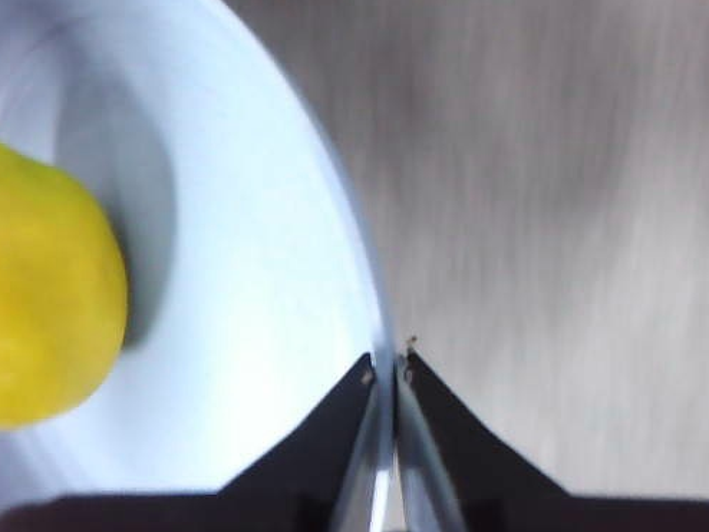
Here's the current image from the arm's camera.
### Does the lemon at (12, 283) appear deeper in the image than pixel (537, 288)?
No

### depth from camera for the plate at (249, 261)
17.1 centimeters

### I'm trying to figure out how much farther back pixel (471, 364) is than pixel (683, 418). Any idea?
3.6 centimeters

### Which has the larger distance to the camera, pixel (337, 508) or pixel (119, 56)?
Pixel (119, 56)

